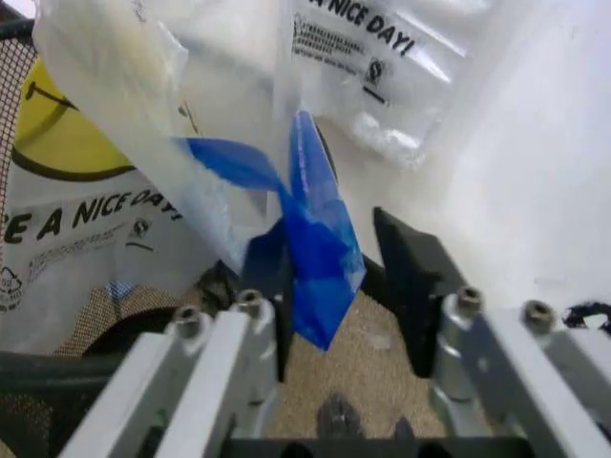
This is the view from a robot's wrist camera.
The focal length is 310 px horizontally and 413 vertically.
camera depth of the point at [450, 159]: 40.5 cm
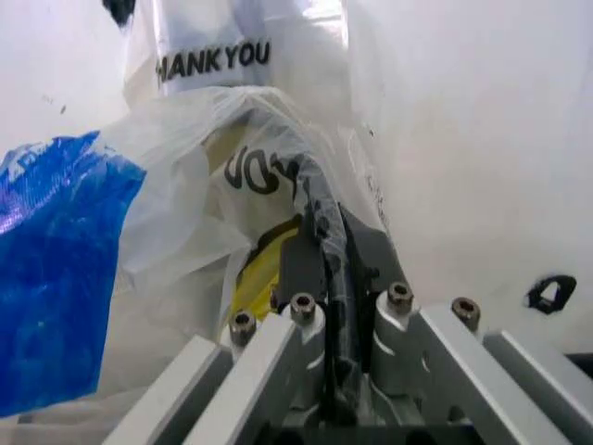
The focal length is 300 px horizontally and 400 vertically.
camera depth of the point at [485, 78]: 33.2 cm
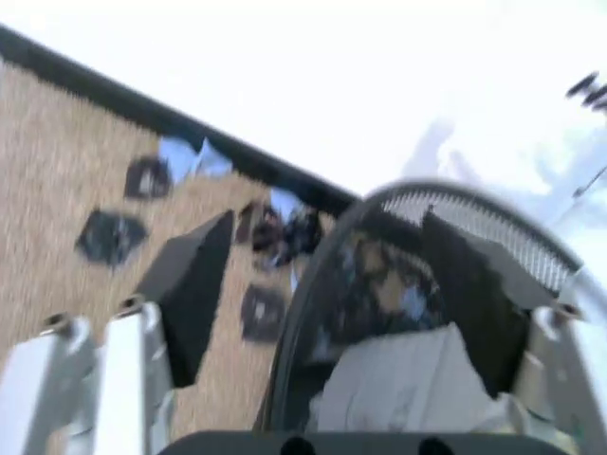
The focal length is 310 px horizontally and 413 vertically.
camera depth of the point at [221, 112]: 42.4 cm
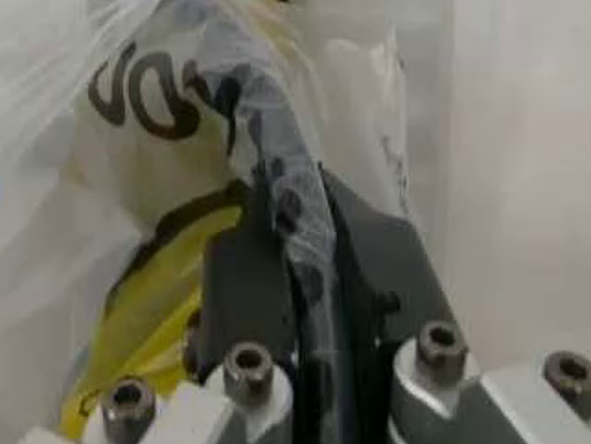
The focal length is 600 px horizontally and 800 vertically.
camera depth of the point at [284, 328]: 9.4 cm
